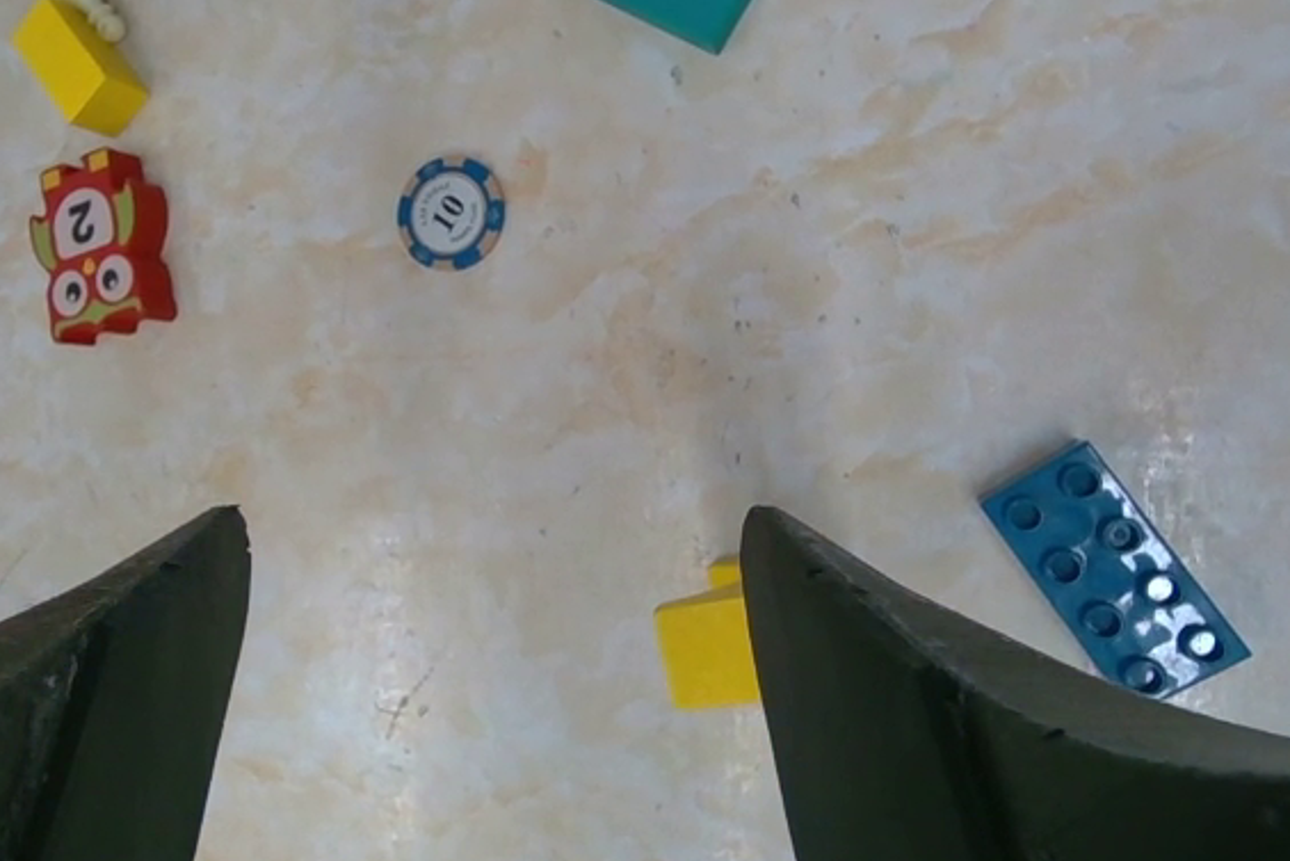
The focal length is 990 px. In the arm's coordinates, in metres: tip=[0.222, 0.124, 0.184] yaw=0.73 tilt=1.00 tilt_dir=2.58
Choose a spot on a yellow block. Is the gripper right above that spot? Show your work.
Yellow block: at (81, 69)
Going straight down, the gripper lands at: (718, 492)
Offset right in the picture ≈ -0.235 m
Offset up in the picture ≈ 0.158 m
Picture right, in the arm's axes = (cos(yaw), sin(yaw)) = (cos(0.73), sin(0.73)) = (0.745, 0.667)
Picture up, in the arm's axes = (-sin(yaw), cos(yaw)) = (-0.667, 0.745)
Move = offset right × picture right + offset up × picture up = -0.235 × (0.745, 0.667) + 0.158 × (-0.667, 0.745) = (-0.280, -0.039) m
Target = tip + move = (0.222, 0.124) + (-0.280, -0.039) = (-0.058, 0.085) m
Distance to move = √((-0.280)² + (-0.039)²) = 0.283 m
Lined up (within 0.02 m)? 0.283 ≥ 0.02, so no
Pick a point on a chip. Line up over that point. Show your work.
Chip: at (450, 202)
Going straight down, the gripper lands at: (718, 492)
Offset right in the picture ≈ -0.090 m
Offset up in the picture ≈ 0.099 m
Picture right, in the arm's axes = (cos(yaw), sin(yaw)) = (cos(0.73), sin(0.73)) = (0.745, 0.667)
Picture up, in the arm's axes = (-sin(yaw), cos(yaw)) = (-0.667, 0.745)
Move = offset right × picture right + offset up × picture up = -0.090 × (0.745, 0.667) + 0.099 × (-0.667, 0.745) = (-0.133, 0.014) m
Target = tip + move = (0.222, 0.124) + (-0.133, 0.014) = (0.089, 0.138) m
Distance to move = √((-0.133)² + 0.014²) = 0.134 m
Lined up already (within 0.02 m)? 0.134 ≥ 0.02, so no
